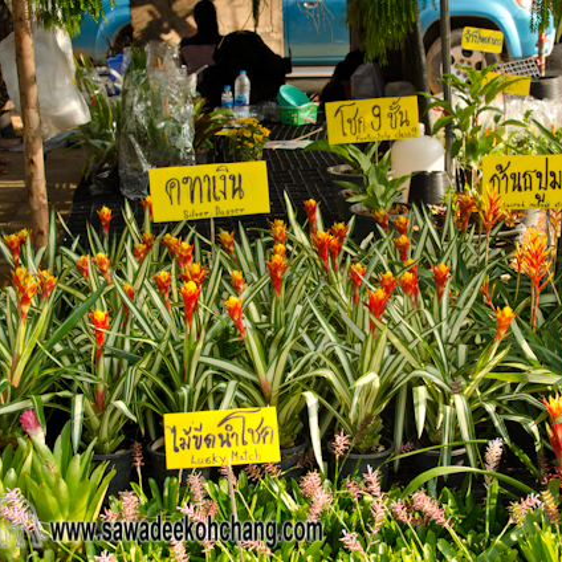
- farthest of the black plastic plant pot located at (363, 463) and the garden stake label located at (210, 191): The garden stake label.
- depth reading for the plastic sheet: 13.6 ft.
- the spot at pixel (102, 456) depth value: 7.7 ft.
- how much farther the spot at pixel (151, 110) is than the spot at pixel (249, 379): 5.6 ft.
